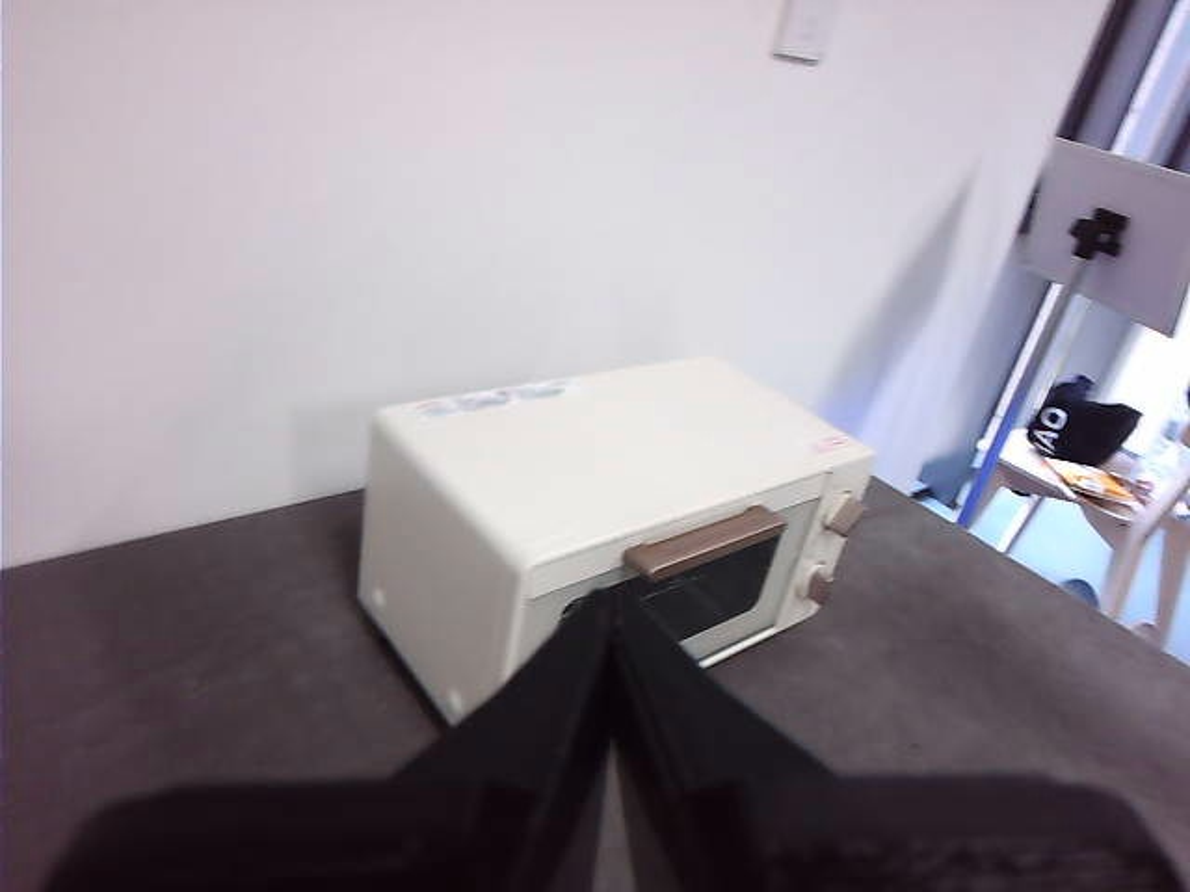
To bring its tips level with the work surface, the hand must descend 42.0 centimeters.
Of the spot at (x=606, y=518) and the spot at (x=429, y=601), the spot at (x=606, y=518) is higher.
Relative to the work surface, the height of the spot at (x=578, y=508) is 20.5 centimeters.
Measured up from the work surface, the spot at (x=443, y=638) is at 9.1 centimeters.
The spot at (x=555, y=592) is 17.3 centimeters above the work surface.
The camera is 50.5 centimeters above the work surface.
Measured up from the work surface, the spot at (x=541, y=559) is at 20.3 centimeters.
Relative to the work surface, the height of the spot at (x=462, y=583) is 15.1 centimeters.
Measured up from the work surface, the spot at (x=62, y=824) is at 0.0 centimeters.
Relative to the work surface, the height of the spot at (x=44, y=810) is 0.0 centimeters.
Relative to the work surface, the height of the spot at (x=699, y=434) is 20.7 centimeters.
